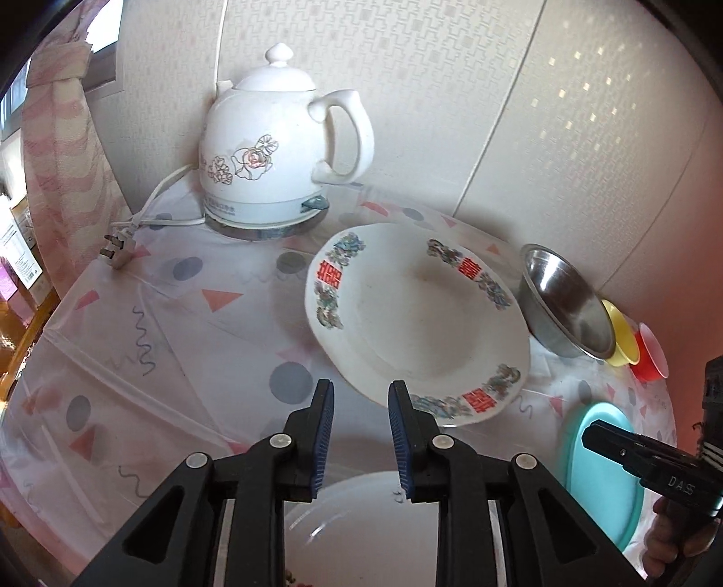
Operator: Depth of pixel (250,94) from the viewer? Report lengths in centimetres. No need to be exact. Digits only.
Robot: 17
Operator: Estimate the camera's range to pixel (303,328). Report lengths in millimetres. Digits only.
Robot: 215
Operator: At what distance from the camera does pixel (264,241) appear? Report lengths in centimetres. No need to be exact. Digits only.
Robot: 26
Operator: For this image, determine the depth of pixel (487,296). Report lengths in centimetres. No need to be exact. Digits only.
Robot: 25
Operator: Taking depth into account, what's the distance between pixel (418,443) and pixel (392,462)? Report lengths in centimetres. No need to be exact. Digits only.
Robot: 11
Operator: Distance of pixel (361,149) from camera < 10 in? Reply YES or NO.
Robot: YES.
